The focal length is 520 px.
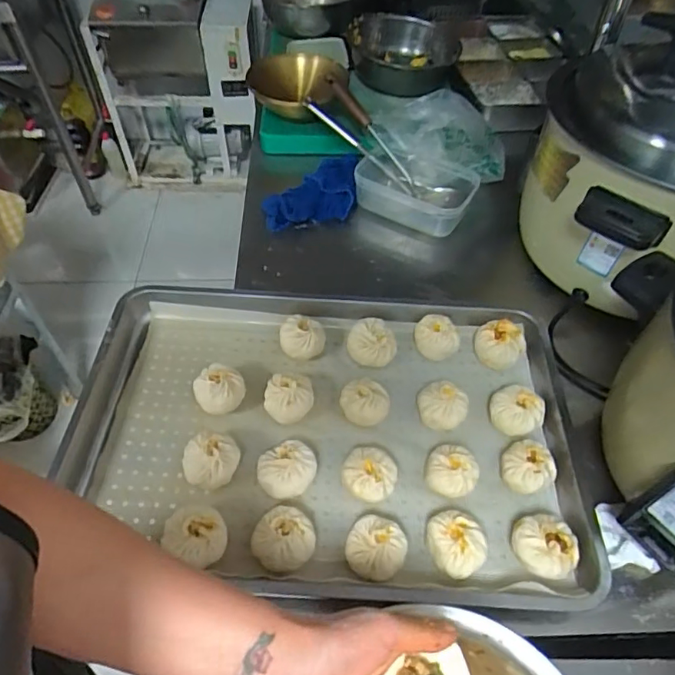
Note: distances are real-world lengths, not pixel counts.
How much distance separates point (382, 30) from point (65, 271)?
1535mm

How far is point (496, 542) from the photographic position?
1.884 ft

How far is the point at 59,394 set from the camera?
1549 mm

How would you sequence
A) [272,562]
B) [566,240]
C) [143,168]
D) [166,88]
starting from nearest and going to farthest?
[272,562] → [566,240] → [166,88] → [143,168]

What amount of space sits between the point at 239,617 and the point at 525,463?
0.379 m

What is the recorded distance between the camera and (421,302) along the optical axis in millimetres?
731

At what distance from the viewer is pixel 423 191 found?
96.5 centimetres

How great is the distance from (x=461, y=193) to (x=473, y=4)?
0.811 m

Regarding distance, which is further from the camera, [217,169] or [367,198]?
[217,169]

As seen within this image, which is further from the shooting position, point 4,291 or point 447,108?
point 4,291

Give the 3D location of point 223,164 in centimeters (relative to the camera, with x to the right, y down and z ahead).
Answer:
(-48.7, -73.9, 221.8)

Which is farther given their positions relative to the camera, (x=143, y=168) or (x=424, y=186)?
(x=143, y=168)

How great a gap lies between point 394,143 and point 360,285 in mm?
323

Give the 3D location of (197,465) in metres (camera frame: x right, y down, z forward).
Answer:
(-0.155, 0.142, 0.576)

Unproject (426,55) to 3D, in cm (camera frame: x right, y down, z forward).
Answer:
(20.2, -64.0, 118.1)

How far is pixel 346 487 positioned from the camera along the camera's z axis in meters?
0.578

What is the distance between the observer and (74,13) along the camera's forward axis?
1914 mm

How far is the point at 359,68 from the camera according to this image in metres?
1.087

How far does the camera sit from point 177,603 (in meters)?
0.324

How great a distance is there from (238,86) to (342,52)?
786 mm

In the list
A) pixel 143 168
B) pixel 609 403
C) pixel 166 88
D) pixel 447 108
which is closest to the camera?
pixel 609 403

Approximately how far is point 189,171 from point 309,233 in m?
1.540

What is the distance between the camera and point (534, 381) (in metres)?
0.705
